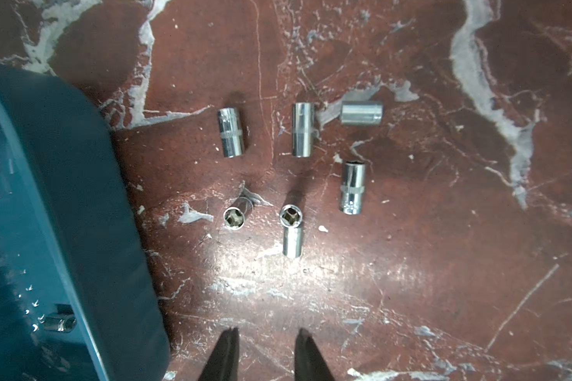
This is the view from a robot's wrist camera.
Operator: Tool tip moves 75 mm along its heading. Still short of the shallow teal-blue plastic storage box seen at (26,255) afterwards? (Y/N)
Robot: Y.
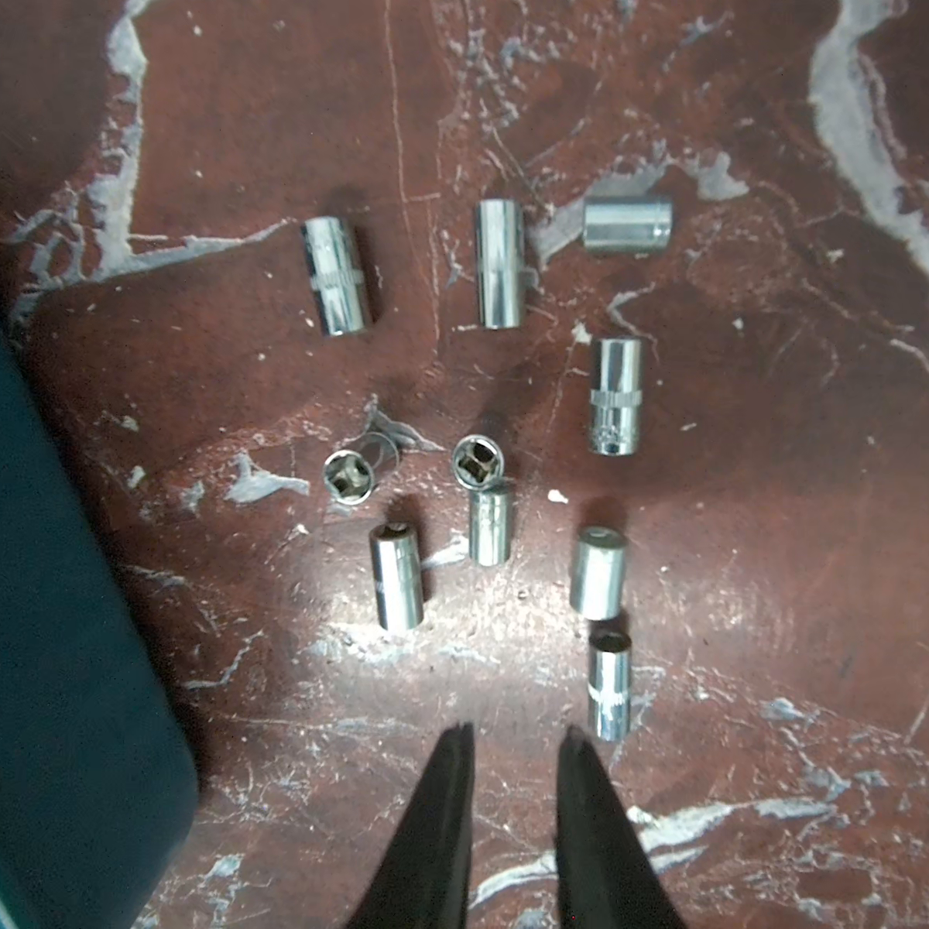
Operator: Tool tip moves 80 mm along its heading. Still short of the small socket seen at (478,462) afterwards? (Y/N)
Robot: N.
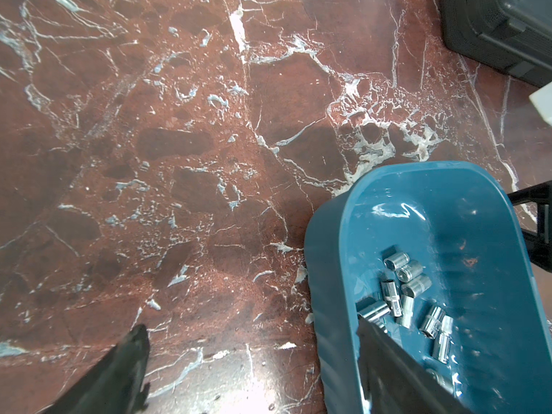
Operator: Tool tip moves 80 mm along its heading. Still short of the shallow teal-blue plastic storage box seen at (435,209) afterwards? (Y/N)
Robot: Y.
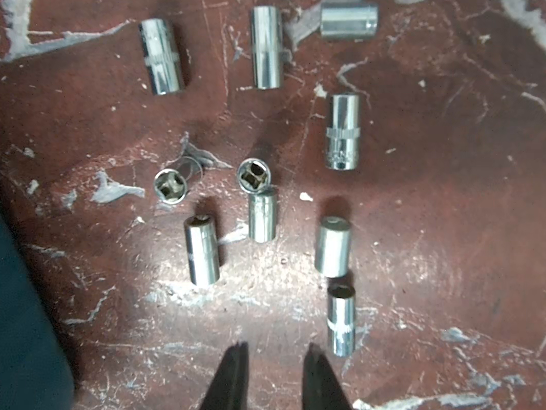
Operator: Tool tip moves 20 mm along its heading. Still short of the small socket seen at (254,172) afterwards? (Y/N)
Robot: Y.
